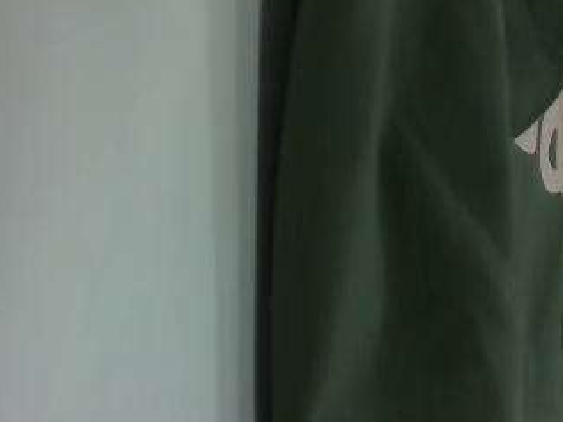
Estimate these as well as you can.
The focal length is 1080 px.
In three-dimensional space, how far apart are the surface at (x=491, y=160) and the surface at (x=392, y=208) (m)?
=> 0.022 m
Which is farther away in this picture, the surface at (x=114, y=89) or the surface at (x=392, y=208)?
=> the surface at (x=392, y=208)
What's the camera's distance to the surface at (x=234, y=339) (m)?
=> 0.160 m
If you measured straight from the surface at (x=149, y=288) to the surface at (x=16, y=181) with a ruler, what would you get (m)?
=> 0.029 m
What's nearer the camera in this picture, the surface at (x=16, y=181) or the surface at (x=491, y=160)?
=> the surface at (x=16, y=181)
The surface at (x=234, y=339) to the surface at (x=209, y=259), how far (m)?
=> 0.015 m
